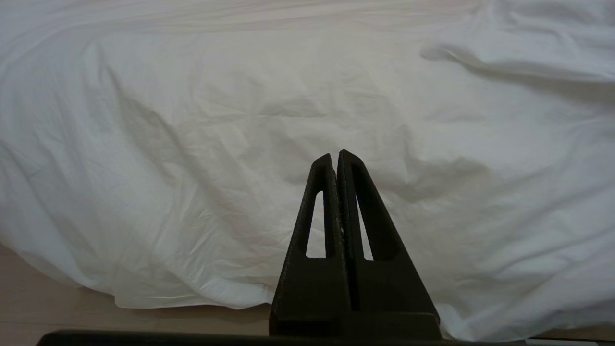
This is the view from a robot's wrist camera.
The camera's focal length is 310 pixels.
What depth does the camera see the duvet seen at (192, 143) at? Give it in inches.
=> around 17 inches
What's the range from the camera to the surface at (36, 293)? Give it in inches.
=> around 32 inches
The surface at (352, 126) nearer to the lens than the surface at (178, 30)?
=> yes
